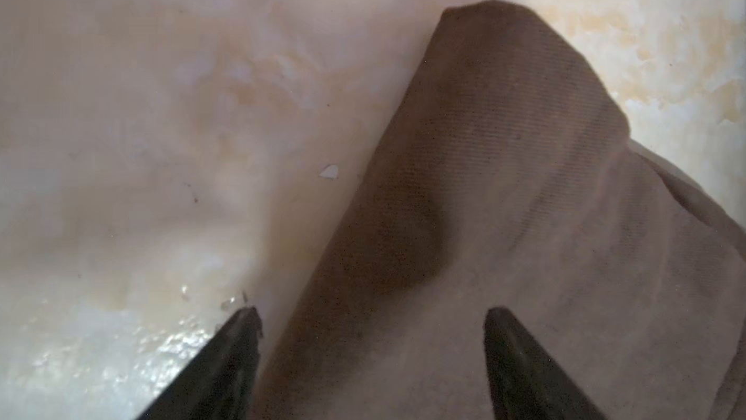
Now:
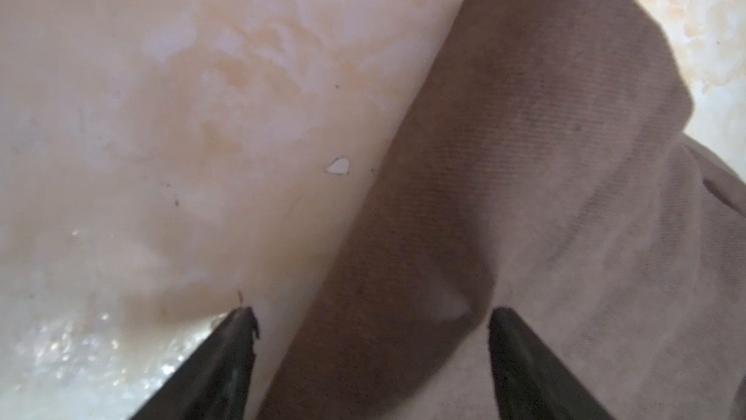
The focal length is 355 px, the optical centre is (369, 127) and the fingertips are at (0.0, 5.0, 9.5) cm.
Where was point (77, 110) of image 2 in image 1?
[120, 125]
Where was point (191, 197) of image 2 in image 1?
[207, 195]
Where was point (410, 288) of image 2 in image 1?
[386, 268]
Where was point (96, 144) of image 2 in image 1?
[134, 151]
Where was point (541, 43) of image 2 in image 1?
[487, 71]
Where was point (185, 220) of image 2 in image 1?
[203, 215]
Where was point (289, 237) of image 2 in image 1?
[288, 232]
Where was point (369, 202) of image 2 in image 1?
[355, 202]
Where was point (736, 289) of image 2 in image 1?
[697, 284]
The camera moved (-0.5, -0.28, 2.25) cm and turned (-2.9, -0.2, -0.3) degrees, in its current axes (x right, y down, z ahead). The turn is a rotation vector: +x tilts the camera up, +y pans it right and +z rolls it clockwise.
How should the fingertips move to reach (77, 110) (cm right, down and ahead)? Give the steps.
Match in image 1: (120, 125)
Lens distortion: small
With the camera's turn undone = (120, 125) rotated by (2.9, 0.2, 0.3) degrees = (121, 106)
Disparity in x = 121 - 77 = 44 px
Pixels from centre = 121 - 369 = -248 px
Depth = (focal length * move right - pixels from centre * move ahead) / disparity = (355 * (-0.5) - (-248) * 2.25) / 44 = (-177.5 - (-558)) / 44 = 380.5 / 44 = 8.6 cm
Right of the camera = (x - centre x) * depth / focal length = (77 - 369) * 8.6 / 355 = -7.1 cm
Down from the camera = (y - centre y) * depth / focal length = (110 - 127) * 8.6 / 355 = -0.4 cm
From the fingertips = (right, down, depth) - fingertips = (-7.1, -0.4, 8.6) - (0.0, 5.0, 9.5) = (-7.1, -5.4, -0.9) cm
Would the fingertips close on that exact spot? no
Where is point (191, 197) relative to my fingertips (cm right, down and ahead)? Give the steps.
Match in image 1: (207, 195)
Lens distortion: small
With the camera's turn undone = (207, 195) rotated by (2.9, 0.2, 0.3) degrees = (210, 176)
Disparity in y = 176 - 197 = -21 px
Pixels from centre = 176 - 127 = 49 px
Depth = (focal length * move down - pixels from centre * move ahead) / disparity = (355 * (-0.28) - 49 * 2.25) / (-21) = (-99.4 - 110.25) / (-21) = -209.65 / (-21) = 10.0 cm
Right of the camera ≈ -5.0 cm
Down from the camera ≈ 1.8 cm
From the fingertips = (right, down, depth) - fingertips = (-5.0, 1.8, 10.0) - (0.0, 5.0, 9.5) = (-5.0, -3.2, 0.5) cm
Would the fingertips close on that exact spot? no
